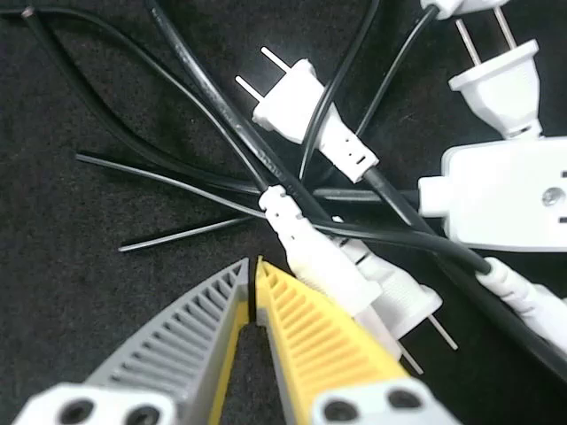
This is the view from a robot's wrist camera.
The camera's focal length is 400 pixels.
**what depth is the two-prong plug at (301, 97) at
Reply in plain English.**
I'd say 12.0 cm.

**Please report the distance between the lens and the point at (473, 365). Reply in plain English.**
Somewhere near 12.5 cm.

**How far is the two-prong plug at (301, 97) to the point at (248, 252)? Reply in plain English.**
I'd say 5.2 cm.

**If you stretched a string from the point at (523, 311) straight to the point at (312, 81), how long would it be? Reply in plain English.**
I get 8.7 cm.

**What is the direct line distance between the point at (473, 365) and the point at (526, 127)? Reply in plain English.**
~7.4 cm

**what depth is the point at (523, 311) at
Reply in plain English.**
The depth is 11.0 cm.

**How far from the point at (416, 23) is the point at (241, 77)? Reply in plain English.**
Straight line: 5.7 cm.

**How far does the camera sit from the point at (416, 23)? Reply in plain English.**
The camera is 11.9 cm from the point at (416, 23).

